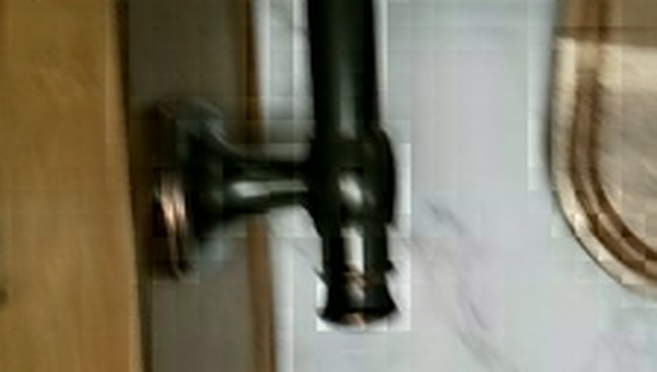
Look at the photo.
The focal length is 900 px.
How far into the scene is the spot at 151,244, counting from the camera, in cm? Estimated at 24.2 cm.
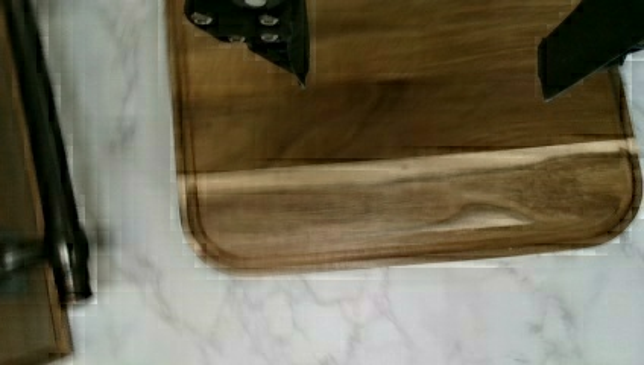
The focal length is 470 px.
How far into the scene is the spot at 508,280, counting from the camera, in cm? Estimated at 40.8 cm.
